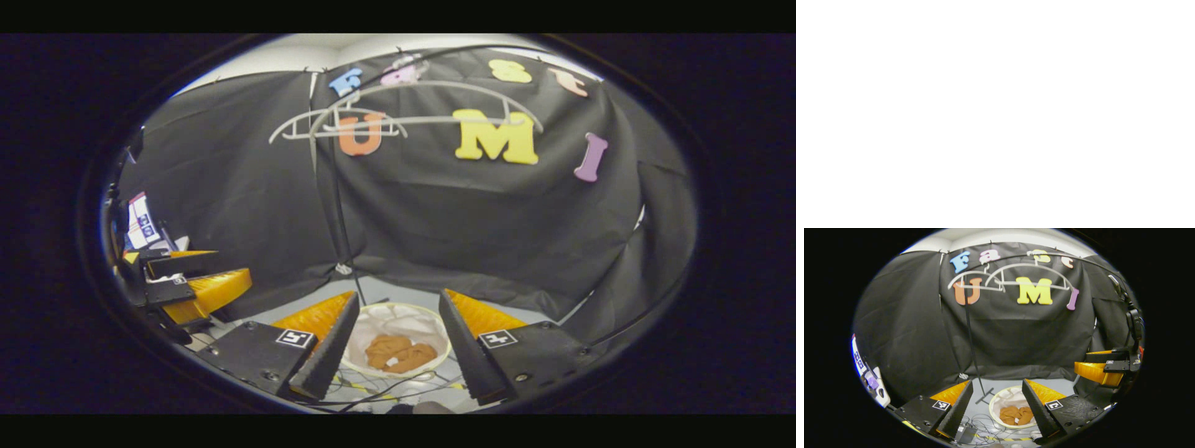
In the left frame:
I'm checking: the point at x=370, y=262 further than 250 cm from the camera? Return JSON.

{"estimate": false}

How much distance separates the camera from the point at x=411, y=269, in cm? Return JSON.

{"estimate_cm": 136.0}

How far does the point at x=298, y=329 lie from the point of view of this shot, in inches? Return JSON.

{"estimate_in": 3.3}

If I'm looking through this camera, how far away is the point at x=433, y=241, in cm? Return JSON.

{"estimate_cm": 113.8}

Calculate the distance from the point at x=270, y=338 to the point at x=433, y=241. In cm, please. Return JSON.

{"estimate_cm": 111.4}

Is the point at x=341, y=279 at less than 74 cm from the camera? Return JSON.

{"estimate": false}

